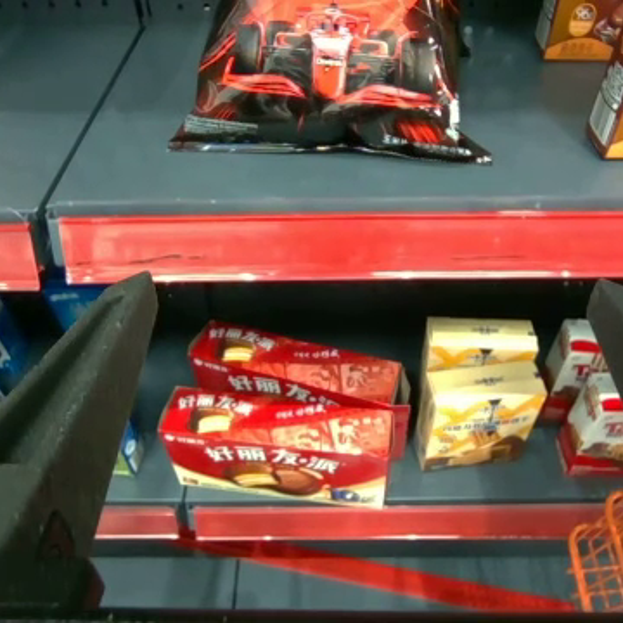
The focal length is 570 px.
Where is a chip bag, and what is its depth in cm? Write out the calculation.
Location: (329, 71)
Opposite edges: (199, 81), (457, 81)
Size in pixels = 457 - 199 = 258 px
Actual size ≈ 16.6 cm
Depth = focal length × actual size / size in pixels = 570 × 16.6 / 258 = 36.7 cm
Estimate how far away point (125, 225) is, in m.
0.345
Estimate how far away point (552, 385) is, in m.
0.725
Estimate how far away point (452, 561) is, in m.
0.733
